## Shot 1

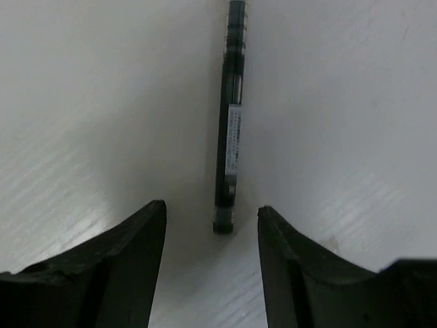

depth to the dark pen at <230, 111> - 0.148 meters.
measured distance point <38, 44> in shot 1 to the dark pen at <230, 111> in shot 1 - 0.086 meters.
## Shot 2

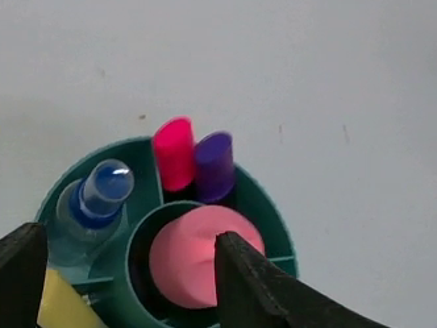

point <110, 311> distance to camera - 0.250 meters.
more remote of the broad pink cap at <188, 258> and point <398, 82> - Point <398, 82>.
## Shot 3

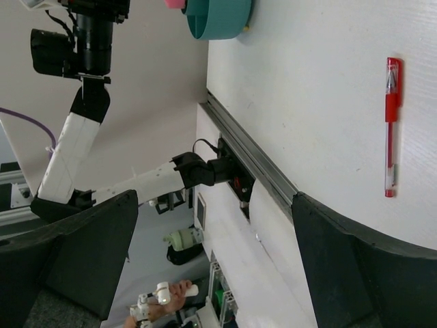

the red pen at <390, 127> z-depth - 0.282 meters.
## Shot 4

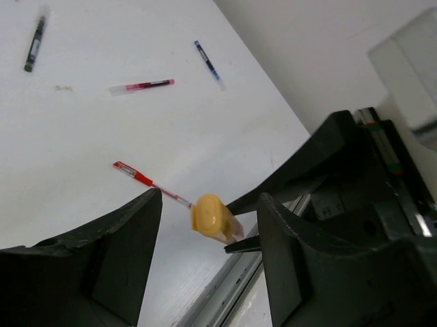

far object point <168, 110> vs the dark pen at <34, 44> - Point <168, 110>.
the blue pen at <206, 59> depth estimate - 0.649 meters.
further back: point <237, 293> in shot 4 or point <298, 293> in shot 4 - Point <237, 293> in shot 4.
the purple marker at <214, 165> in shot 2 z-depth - 0.271 meters.
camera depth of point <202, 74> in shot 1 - 0.151 meters.
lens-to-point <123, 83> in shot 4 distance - 0.483 meters.
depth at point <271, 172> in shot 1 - 0.159 meters.
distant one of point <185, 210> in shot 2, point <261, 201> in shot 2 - Point <261, 201> in shot 2.
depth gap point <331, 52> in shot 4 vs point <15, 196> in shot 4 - 0.394 meters.
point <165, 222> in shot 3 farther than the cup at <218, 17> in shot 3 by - 2.180 meters.
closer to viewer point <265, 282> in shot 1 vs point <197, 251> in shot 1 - Point <265, 282> in shot 1.
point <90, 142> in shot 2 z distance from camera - 0.366 meters.
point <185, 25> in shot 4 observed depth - 0.660 meters.
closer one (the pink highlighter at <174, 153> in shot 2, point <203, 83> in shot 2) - The pink highlighter at <174, 153> in shot 2.
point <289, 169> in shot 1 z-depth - 0.160 meters.
